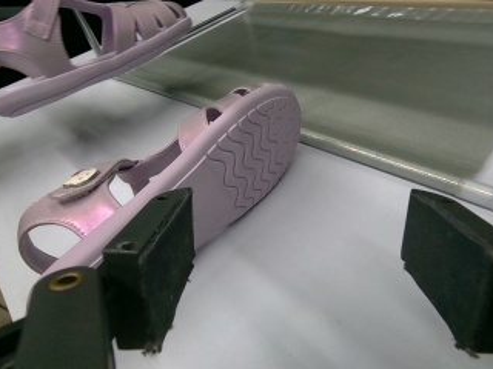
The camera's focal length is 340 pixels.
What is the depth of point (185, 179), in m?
0.157
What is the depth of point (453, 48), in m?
0.306
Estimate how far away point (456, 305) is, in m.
0.079
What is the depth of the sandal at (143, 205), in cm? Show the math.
Actual span ≈ 16.6 cm
Endpoints: (29, 266), (299, 124)
Apparent span = √((299 - 29)² + (266 - 124)²) = 305 px
Depth = focal length · actual span / apparent span = 340 · 16.6 / 305 = 18.5 cm
